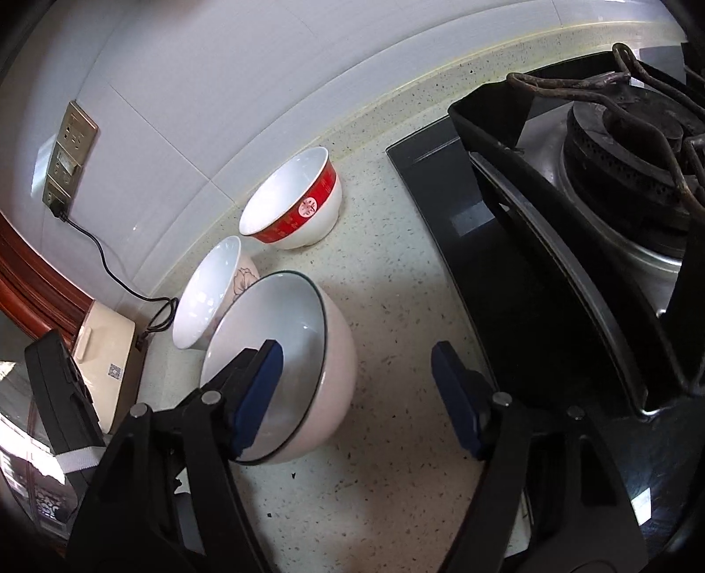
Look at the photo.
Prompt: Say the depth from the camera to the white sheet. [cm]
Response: Not found

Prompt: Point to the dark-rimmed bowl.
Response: column 300, row 348

